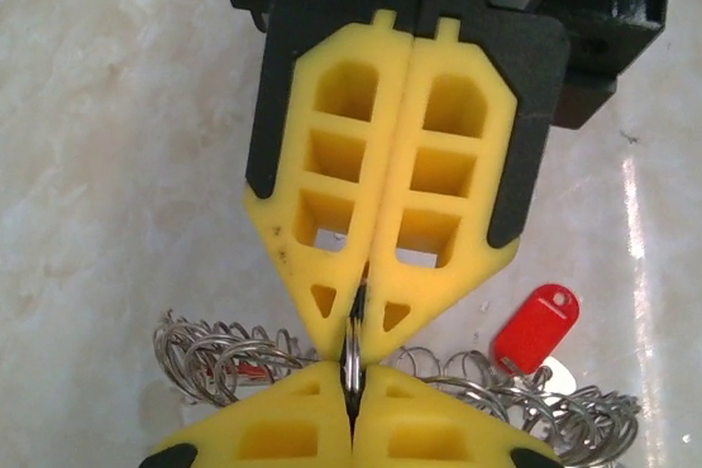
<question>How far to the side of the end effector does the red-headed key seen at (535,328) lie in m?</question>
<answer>For the red-headed key seen at (535,328): 0.084m to the right.</answer>
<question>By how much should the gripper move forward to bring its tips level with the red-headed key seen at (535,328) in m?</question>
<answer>0.111m or so.</answer>
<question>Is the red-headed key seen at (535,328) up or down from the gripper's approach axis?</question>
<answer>For pointing at the red-headed key seen at (535,328), the required vertical shift in gripper coordinates is down.</answer>
